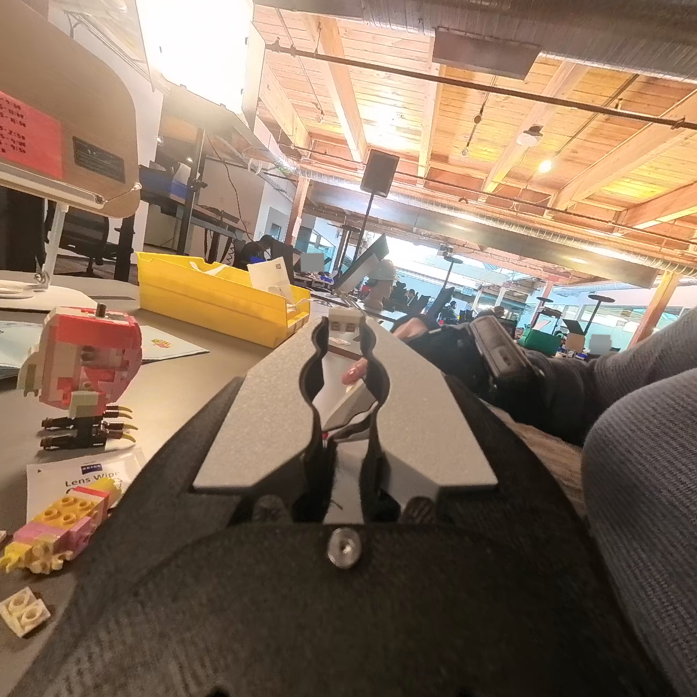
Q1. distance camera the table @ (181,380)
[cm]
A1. 32.3 centimeters.

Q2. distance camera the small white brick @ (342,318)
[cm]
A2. 13.8 centimeters.

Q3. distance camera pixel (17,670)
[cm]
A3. 9.7 centimeters.

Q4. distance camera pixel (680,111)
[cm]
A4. 289.0 centimeters.

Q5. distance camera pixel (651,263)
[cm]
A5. 468.8 centimeters.

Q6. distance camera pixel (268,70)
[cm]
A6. 418.0 centimeters.

